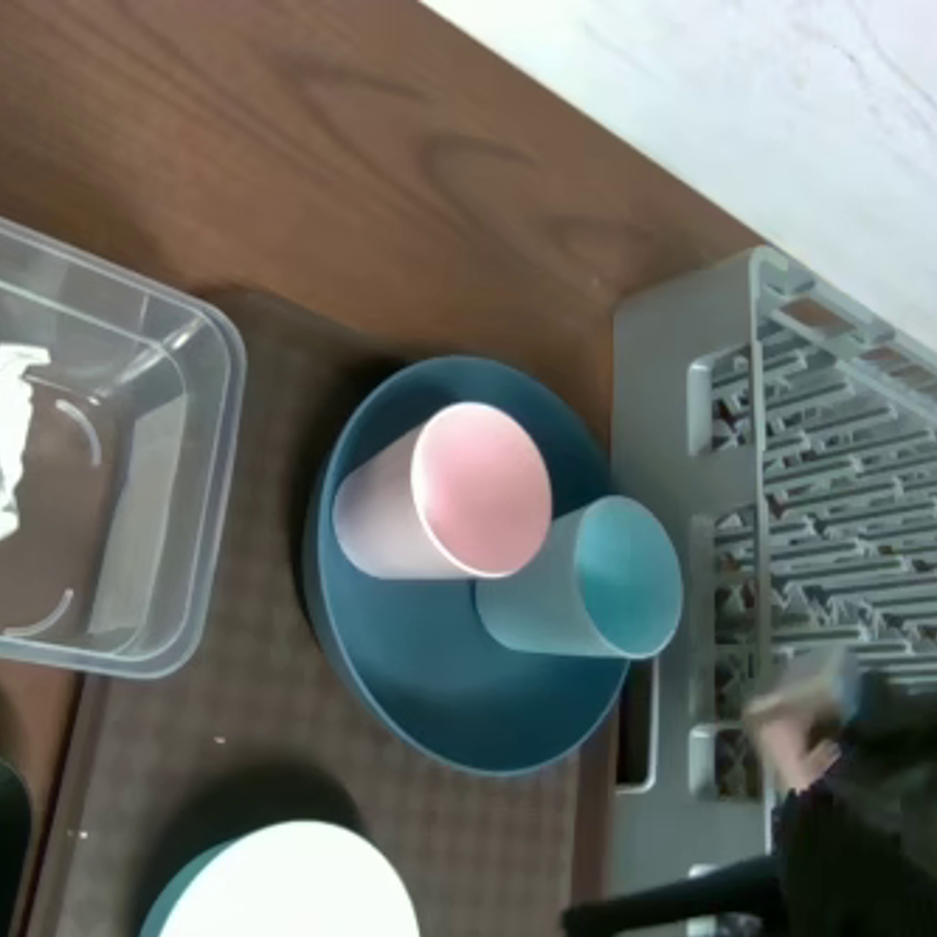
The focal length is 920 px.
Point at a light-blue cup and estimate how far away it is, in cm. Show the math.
Position in the image: (589, 603)
Edge pixels: (579, 510), (579, 654)
Size in the image = 654 - 510 = 144 px
Actual size: about 6.7 cm
Distance = focal length * actual size / size in the image = 920 * 6.7 / 144 = 42.8 cm
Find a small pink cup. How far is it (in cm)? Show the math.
Position in the image: (445, 505)
Edge pixels: (441, 412), (441, 578)
Size in the image = 578 - 412 = 166 px
Actual size: about 7.0 cm
Distance = focal length * actual size / size in the image = 920 * 7.0 / 166 = 38.8 cm
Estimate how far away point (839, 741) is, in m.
0.211
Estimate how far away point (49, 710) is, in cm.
36.1
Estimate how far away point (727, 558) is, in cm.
50.1
